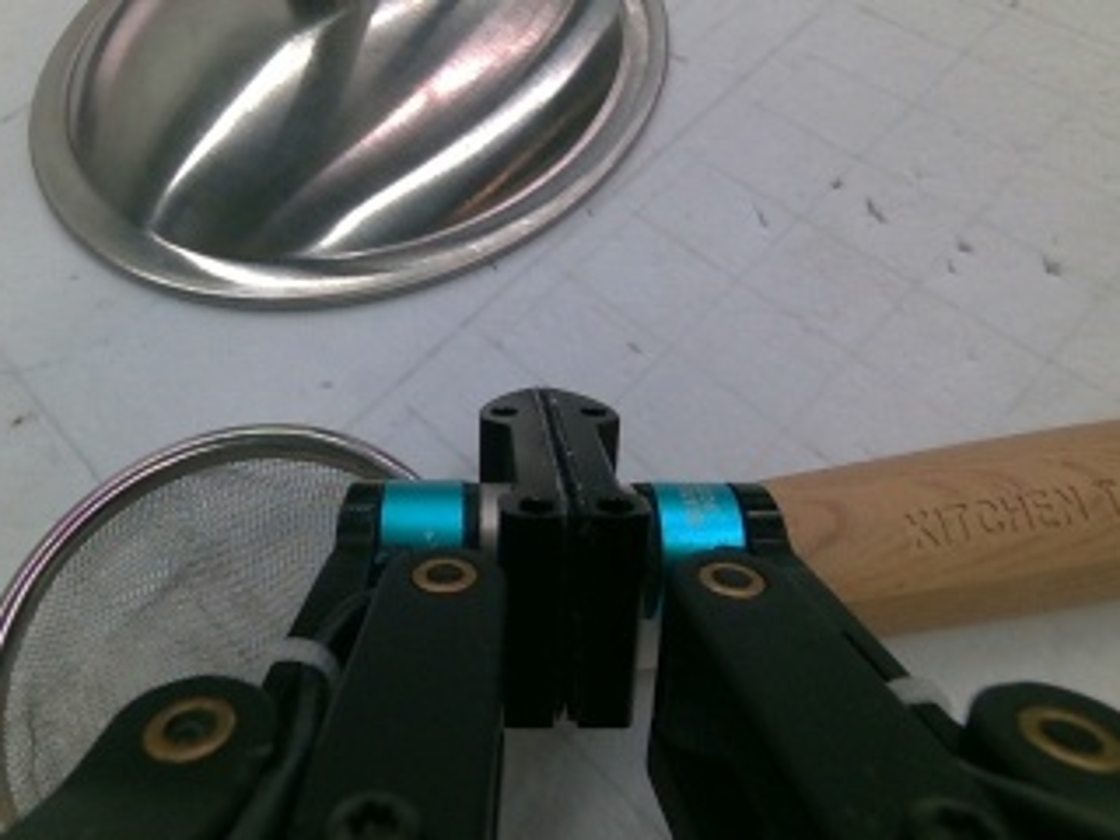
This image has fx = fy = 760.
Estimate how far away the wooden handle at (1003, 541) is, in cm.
10.5
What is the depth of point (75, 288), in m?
0.152
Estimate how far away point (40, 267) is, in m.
0.156
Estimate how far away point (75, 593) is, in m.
0.105
